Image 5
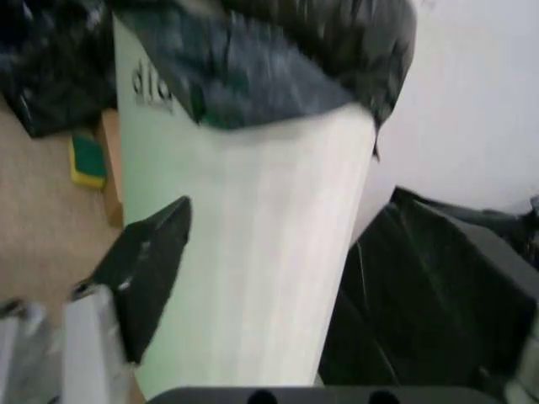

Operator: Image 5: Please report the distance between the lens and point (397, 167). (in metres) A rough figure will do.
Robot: 0.48 meters
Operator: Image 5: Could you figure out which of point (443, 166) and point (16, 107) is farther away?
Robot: point (16, 107)
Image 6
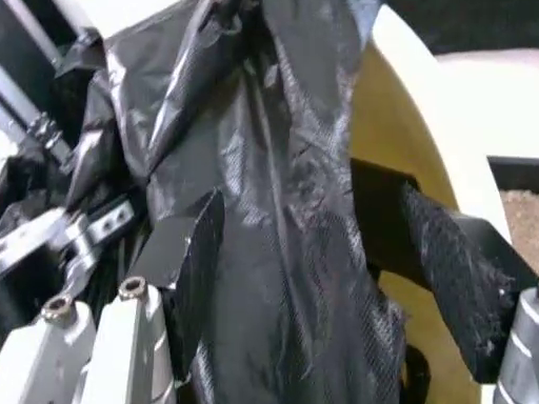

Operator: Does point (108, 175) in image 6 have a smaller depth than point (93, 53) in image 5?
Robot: yes
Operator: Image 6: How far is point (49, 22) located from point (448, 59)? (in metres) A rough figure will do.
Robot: 1.15 meters
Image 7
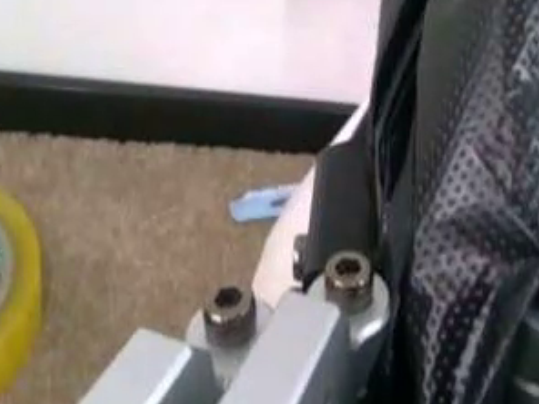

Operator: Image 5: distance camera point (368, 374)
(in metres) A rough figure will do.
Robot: 0.42 meters
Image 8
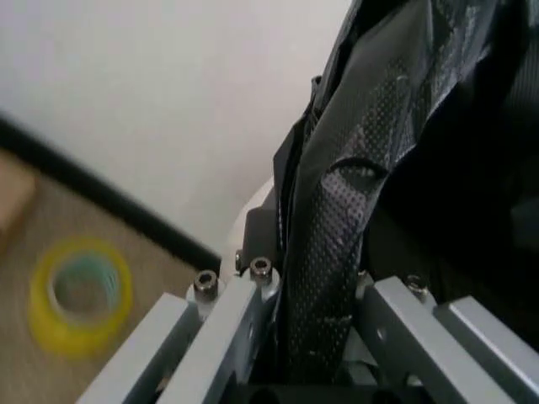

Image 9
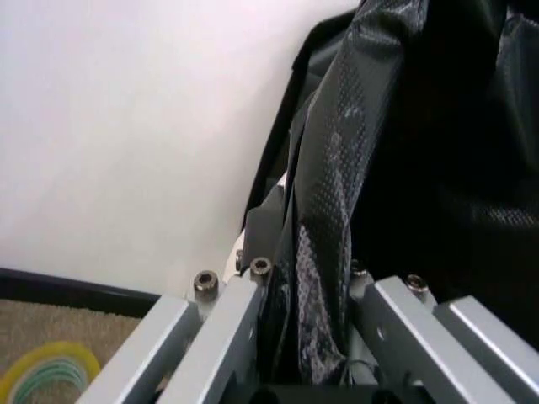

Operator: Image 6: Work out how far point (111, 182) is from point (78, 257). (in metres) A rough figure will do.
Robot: 0.04 meters
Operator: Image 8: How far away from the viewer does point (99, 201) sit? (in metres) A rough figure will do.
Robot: 0.47 meters
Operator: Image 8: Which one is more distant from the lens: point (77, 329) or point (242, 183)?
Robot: point (242, 183)
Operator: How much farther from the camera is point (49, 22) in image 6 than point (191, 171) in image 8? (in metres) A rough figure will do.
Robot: 0.63 meters
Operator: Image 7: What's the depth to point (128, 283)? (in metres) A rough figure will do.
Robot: 0.50 meters
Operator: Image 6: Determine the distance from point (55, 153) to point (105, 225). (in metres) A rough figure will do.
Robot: 1.05 meters
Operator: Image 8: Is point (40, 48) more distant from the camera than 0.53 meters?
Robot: no
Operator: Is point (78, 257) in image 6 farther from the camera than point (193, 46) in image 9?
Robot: no
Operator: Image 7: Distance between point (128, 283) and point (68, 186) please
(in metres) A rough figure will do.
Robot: 0.09 meters
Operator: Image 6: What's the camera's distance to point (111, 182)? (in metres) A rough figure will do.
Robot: 0.23 meters
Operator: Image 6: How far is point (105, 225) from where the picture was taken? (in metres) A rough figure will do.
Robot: 0.22 meters
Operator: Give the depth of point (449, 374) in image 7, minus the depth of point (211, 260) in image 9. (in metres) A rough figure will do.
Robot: -0.41 meters
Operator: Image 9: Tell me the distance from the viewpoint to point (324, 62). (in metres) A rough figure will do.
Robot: 0.33 meters
